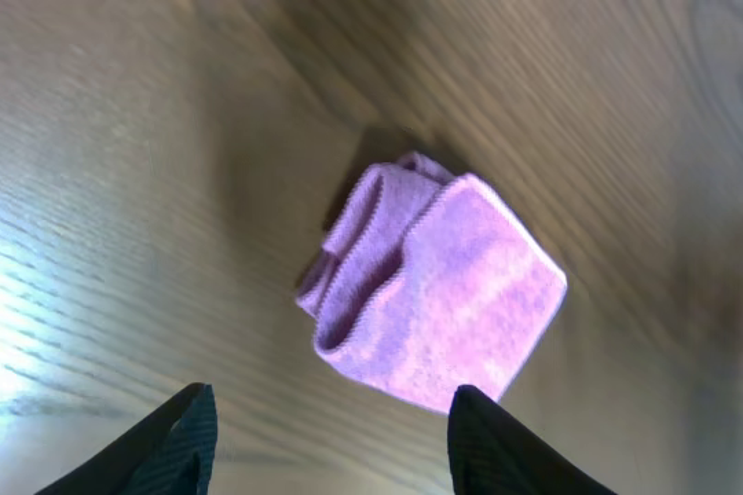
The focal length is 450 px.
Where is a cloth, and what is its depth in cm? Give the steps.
Location: (432, 286)
Edge pixels: (375, 387), (490, 188)
Size in pixels = sqrt((490 - 375)**2 + (387 - 188)**2) = 230 px
Real size ~ 11.7 cm
Depth = focal length * real size / size in pixels = 450 * 11.7 / 230 = 22.9 cm
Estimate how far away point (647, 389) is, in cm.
40.3
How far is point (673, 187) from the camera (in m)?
0.371
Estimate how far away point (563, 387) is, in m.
0.353
